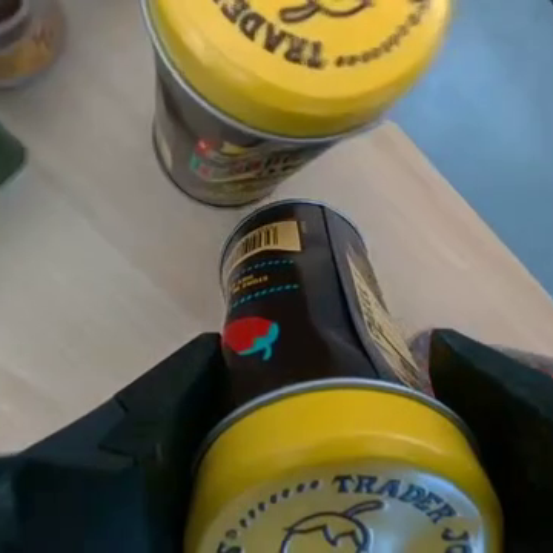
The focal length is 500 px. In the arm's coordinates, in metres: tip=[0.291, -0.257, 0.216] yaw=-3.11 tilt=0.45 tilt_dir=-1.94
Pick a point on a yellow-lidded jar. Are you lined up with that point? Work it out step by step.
Yellow-lidded jar: at (312, 386)
Going straight down, the gripper lands at: (328, 361)
Error right in the picture ~ -0.013 m
Error up in the picture ~ 0.000 m
Picture right, in the arm's axes = (cos(yaw), sin(yaw)) = (cos(-3.11), sin(-3.11)) = (-1.000, -0.032)
Picture up, in the arm's axes = (-sin(yaw), cos(yaw)) = (0.032, -1.000)
Move = error right * picture right + error up * picture up = -0.013 * (-1.000, -0.032) + 0.000 * (0.032, -1.000) = (0.013, 0.000) m
New position = tip + move = (0.291, -0.257) + (0.013, 0.000) = (0.304, -0.257) m
Length of the move = sqrt(0.013**2 + 0.000**2) = 0.013 m
Lined up (within 0.02 m)? 0.013 < 0.02, so yes
